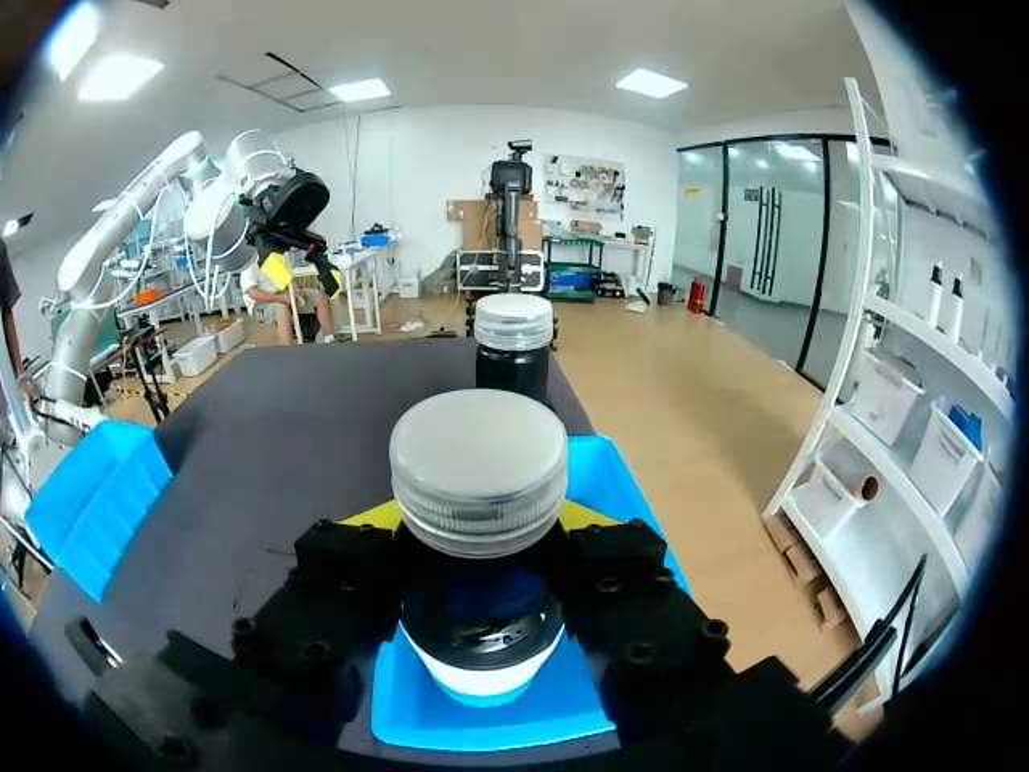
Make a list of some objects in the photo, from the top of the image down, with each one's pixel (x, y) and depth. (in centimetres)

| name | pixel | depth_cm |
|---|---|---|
| white pegboard | [582, 187] | 386.0 |
| white storage bin | [409, 288] | 393.5 |
| red fire extinguisher | [696, 288] | 364.1 |
| white storage bin | [233, 335] | 252.0 |

